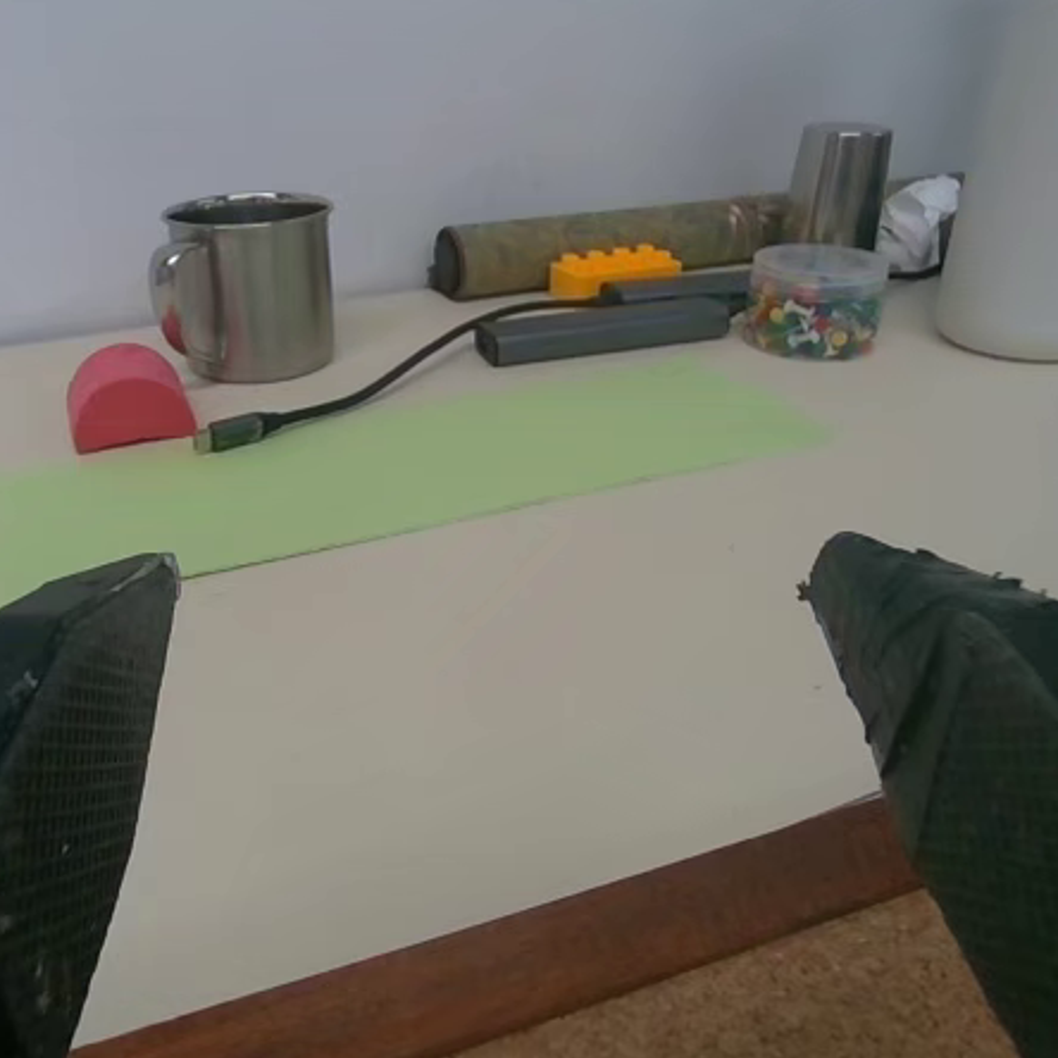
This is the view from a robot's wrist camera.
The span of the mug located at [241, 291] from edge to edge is 8.4 cm.
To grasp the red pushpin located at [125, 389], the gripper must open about 4.7 cm.
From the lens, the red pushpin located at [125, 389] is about 38.5 cm away.
